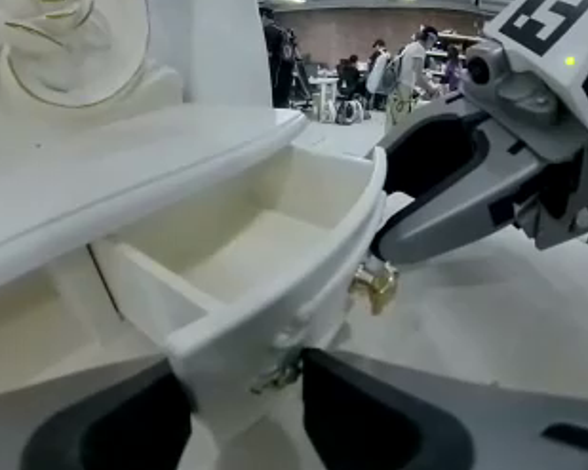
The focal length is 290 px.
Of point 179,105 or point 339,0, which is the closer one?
point 179,105

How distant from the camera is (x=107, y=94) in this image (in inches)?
6.69

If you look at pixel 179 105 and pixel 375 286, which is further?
pixel 179 105

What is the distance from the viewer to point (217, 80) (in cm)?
24.7

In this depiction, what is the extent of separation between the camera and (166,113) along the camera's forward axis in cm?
21.2

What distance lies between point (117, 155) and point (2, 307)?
141 millimetres

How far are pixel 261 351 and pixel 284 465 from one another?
65 millimetres

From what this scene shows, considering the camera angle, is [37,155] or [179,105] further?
[179,105]

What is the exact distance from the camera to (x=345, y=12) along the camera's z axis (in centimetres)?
406.8

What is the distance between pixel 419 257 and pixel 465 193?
0.136 ft

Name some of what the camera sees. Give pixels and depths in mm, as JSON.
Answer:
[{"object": "drawer", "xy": [244, 254], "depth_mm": 157}]

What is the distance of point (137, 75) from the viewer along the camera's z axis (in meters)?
0.186

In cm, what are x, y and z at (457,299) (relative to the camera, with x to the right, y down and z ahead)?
(11.9, 4.7, 19.9)

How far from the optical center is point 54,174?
105mm

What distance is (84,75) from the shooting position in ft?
0.501

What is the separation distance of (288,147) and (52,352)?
0.183 meters

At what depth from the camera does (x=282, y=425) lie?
0.113m

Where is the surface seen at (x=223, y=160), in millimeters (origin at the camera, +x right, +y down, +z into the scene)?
(-32, -34, 125)
